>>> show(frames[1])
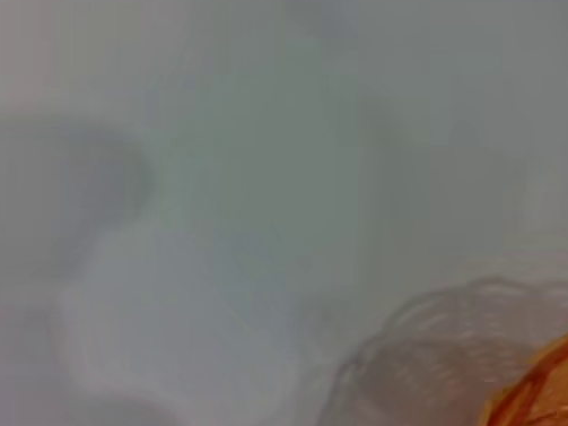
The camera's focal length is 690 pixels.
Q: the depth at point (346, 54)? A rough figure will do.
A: 0.26 m.
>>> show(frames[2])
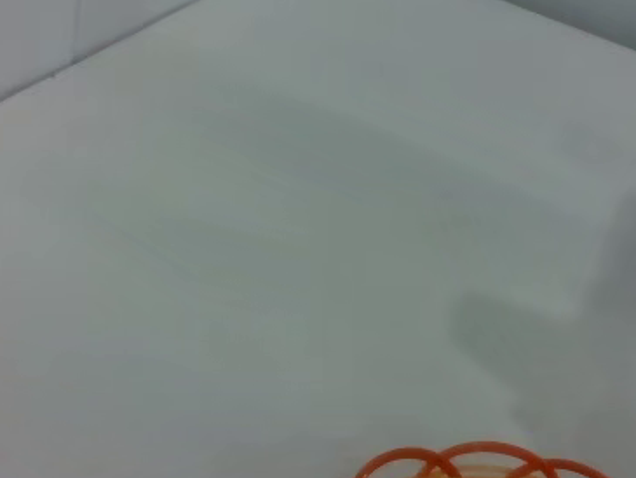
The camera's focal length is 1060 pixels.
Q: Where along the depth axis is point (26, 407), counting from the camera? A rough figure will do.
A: 0.38 m.
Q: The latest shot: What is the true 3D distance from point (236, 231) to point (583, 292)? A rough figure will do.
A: 0.18 m.
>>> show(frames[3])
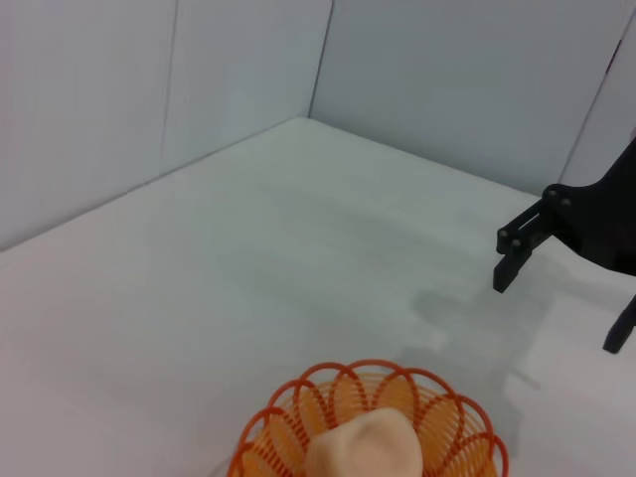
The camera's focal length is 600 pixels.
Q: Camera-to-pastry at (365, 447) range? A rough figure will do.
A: 0.31 m.
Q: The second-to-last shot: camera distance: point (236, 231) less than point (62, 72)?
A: Yes.
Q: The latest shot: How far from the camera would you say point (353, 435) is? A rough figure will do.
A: 0.31 m.
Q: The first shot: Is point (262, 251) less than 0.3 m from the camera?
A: Yes.
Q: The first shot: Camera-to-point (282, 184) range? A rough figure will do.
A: 0.24 m.
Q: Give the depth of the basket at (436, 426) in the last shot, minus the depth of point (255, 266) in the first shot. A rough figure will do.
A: 0.14 m.
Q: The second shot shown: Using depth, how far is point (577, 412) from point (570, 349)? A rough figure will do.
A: 0.04 m.
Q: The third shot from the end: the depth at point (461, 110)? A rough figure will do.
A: 0.27 m.
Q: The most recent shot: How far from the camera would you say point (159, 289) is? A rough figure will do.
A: 0.47 m.
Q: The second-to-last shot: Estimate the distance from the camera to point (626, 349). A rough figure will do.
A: 0.51 m.
